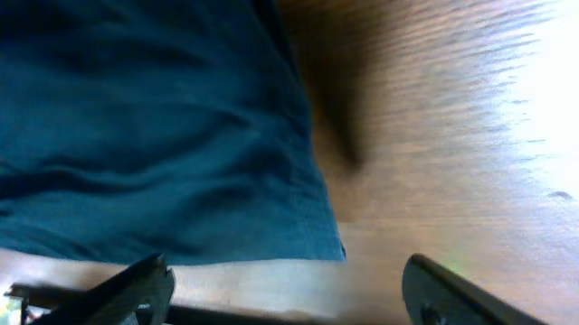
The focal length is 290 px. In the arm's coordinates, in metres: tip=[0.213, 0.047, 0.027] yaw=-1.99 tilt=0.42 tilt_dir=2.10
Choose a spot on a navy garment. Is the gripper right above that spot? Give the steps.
Navy garment: at (157, 162)
Going straight down, the gripper lands at: (311, 180)
Error right in the image ≈ -0.068 m
Error up in the image ≈ 0.000 m
Image right, in the arm's axes = (cos(yaw), sin(yaw)) = (cos(-1.99), sin(-1.99)) = (-0.407, -0.913)
Image up, in the arm's axes = (-sin(yaw), cos(yaw)) = (0.913, -0.407)
Move = error right * image right + error up * image up = -0.068 * (-0.407, -0.913) + 0.000 * (0.913, -0.407) = (0.028, 0.062) m
New position = tip + move = (0.213, 0.047) + (0.028, 0.062) = (0.241, 0.109) m
Distance to move = sqrt(0.028^2 + 0.062^2) = 0.068 m
Lined up (within 0.02 m)? 0.068 >= 0.02, so no
